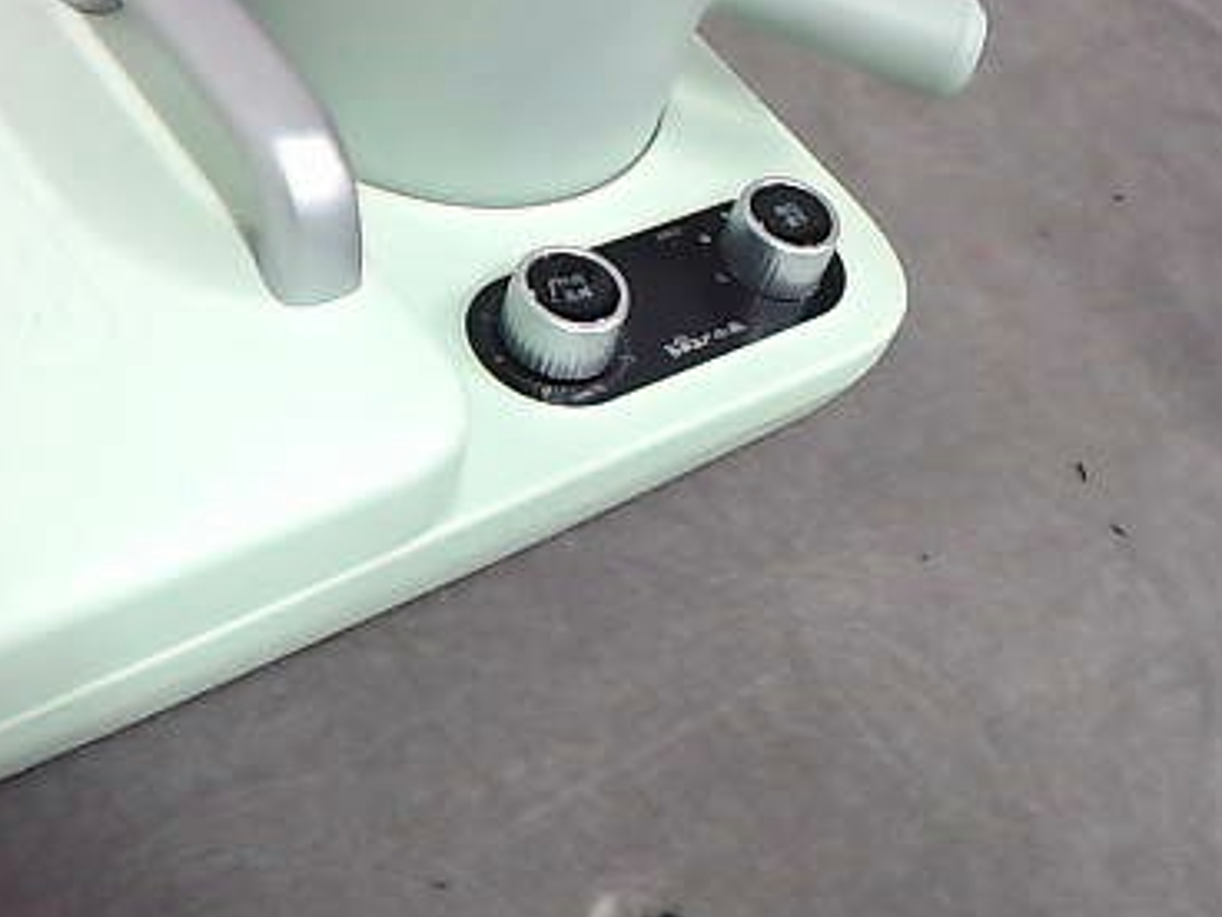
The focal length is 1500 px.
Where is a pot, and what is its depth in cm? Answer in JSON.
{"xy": [489, 54], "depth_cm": 39.5}
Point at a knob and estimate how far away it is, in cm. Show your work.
Location: (785, 230)
Edges: (732, 214), (827, 262)
Size in pixels = sqrt((827 - 732)^2 + (262 - 214)^2) = 106 px
Physical size: about 3.2 cm
Distance from the camera = focal length * physical size / size in pixels = 1500 * 3.2 / 106 = 45.3 cm
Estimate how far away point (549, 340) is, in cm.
40.0
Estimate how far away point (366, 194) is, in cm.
43.3
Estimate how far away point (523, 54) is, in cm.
39.7
